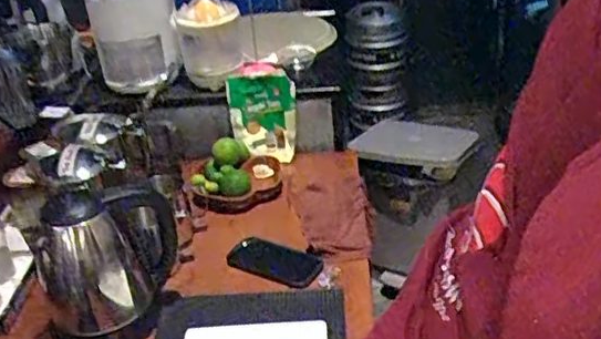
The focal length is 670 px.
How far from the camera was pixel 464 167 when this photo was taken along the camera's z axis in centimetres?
199.7

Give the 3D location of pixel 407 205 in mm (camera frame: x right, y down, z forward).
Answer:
(300, 100, 1863)

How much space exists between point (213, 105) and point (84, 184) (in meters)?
0.459

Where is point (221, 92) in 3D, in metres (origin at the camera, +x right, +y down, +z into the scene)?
(-0.177, -0.173, 1.508)

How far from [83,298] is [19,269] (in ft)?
0.653

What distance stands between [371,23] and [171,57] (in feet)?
4.872

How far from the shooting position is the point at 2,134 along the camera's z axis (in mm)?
1333

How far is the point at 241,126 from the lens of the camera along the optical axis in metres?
1.498

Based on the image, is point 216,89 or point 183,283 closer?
point 183,283

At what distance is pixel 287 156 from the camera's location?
1.503 meters

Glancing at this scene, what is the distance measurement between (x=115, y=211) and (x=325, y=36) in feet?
3.083

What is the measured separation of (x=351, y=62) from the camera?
8.705ft

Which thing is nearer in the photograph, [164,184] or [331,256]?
[331,256]

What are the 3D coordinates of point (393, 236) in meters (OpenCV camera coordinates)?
(0.251, 0.181, 1.800)

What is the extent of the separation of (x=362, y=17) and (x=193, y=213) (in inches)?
70.70

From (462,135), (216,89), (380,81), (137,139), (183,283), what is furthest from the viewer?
(380,81)

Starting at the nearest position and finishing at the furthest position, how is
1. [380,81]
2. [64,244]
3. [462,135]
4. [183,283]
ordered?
[64,244] < [183,283] < [462,135] < [380,81]

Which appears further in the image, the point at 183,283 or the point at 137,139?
the point at 137,139

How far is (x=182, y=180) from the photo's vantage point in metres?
1.350

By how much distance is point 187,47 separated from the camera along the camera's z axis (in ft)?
4.772

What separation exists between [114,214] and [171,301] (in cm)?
21.5

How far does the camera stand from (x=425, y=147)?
193.2 cm

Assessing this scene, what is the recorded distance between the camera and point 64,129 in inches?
51.06
